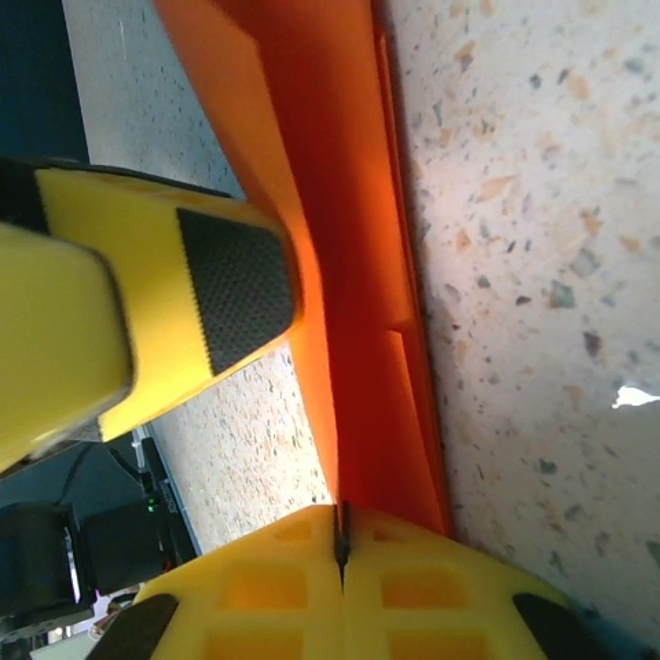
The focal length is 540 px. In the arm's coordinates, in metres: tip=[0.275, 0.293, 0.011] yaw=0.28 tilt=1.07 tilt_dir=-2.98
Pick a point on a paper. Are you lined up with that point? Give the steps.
Paper: pixel (356, 275)
Spot straight below the gripper: (393, 516)
Gap right in the image ≈ -0.002 m
Gap up in the image ≈ 0.045 m
Image right, in the arm's axes = (cos(yaw), sin(yaw)) = (cos(0.28), sin(0.28)) = (0.961, 0.276)
Image up, in the arm's axes = (-sin(yaw), cos(yaw)) = (-0.276, 0.961)
Move = gap right × image right + gap up × image up = -0.002 × (0.961, 0.276) + 0.045 × (-0.276, 0.961) = (-0.014, 0.043) m
New position = tip + move = (0.275, 0.293) + (-0.014, 0.043) = (0.261, 0.336) m
Length of the move = √((-0.014)² + 0.043²) = 0.045 m
Lined up (within 0.02 m)? 0.045 ≥ 0.02, so no
